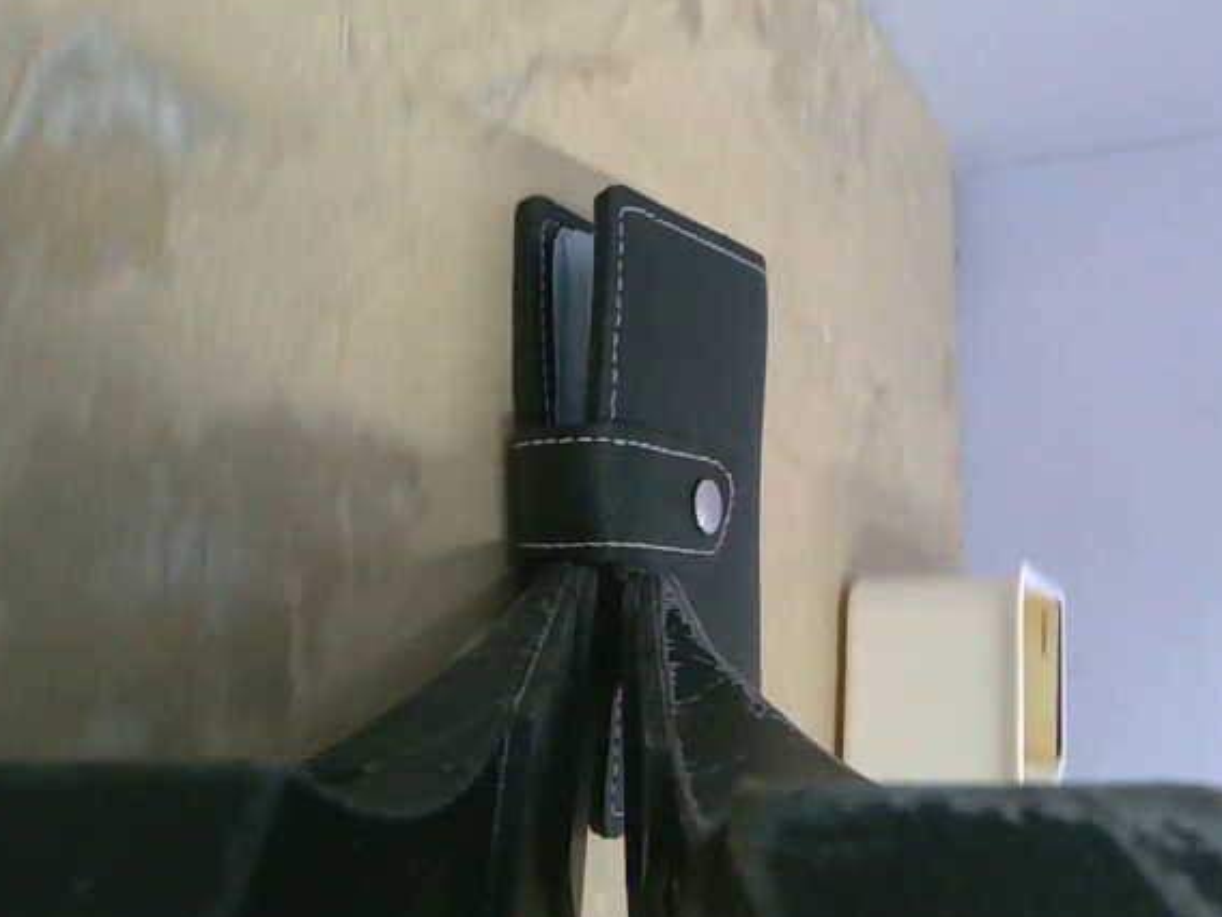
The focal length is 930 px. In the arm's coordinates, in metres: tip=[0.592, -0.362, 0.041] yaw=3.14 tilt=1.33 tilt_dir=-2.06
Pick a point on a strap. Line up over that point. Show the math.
Strap: pixel (616, 491)
Where the gripper would land: (508, 586)
Gap right in the image ≈ 0.000 m
Gap up in the image ≈ 0.015 m
Image right, in the arm's axes = (cos(yaw), sin(yaw)) = (cos(3.14), sin(3.14)) = (-1.000, 0.002)
Image up, in the arm's axes = (-sin(yaw), cos(yaw)) = (-0.002, -1.000)
Move = gap right * image right + gap up * image up = 0.000 * (-1.000, 0.002) + 0.015 * (-0.002, -1.000) = (0.000, -0.015) m
New position = tip + move = (0.592, -0.362) + (0.000, -0.015) = (0.592, -0.377) m
Distance to move = sqrt(0.000^2 + (-0.015)^2) = 0.015 m
Lined up before the move (within 0.02 m)? 0.015 < 0.02, so yes
